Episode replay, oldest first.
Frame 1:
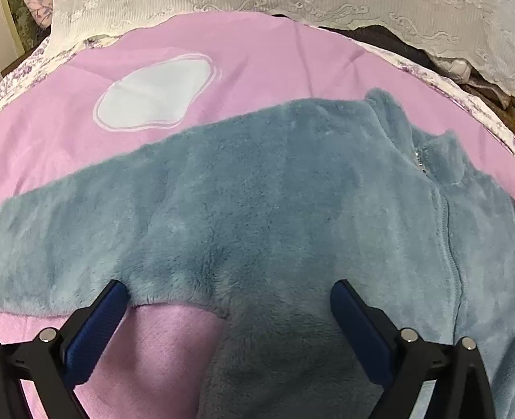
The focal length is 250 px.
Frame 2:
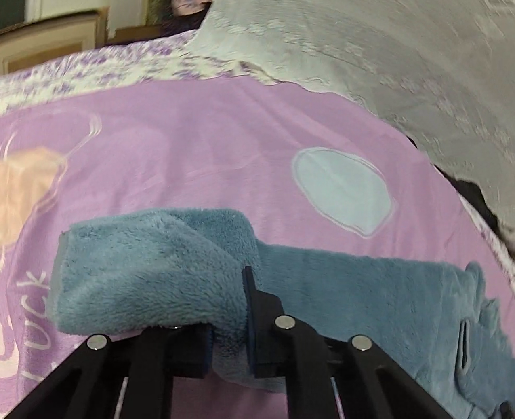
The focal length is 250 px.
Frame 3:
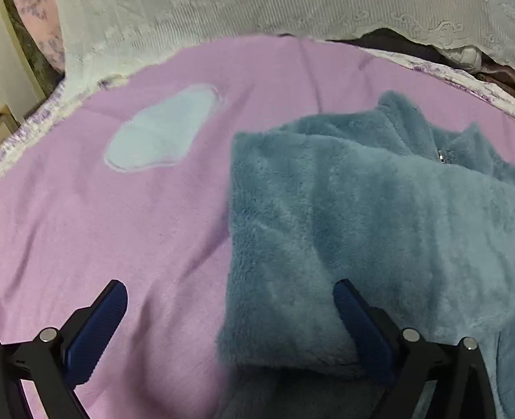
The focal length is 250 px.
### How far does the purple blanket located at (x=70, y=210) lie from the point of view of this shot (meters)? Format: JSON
{"estimate_m": 0.191}

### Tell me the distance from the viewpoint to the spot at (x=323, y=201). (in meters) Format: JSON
{"estimate_m": 0.120}

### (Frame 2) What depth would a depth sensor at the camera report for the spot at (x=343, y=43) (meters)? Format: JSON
{"estimate_m": 0.508}

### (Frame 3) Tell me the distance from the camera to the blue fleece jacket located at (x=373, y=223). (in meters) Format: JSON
{"estimate_m": 0.112}

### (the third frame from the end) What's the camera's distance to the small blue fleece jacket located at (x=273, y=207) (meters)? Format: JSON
{"estimate_m": 0.135}

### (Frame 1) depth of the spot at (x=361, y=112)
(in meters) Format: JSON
{"estimate_m": 0.190}

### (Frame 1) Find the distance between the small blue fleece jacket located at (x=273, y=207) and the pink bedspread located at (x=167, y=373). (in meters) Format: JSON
{"estimate_m": 0.101}

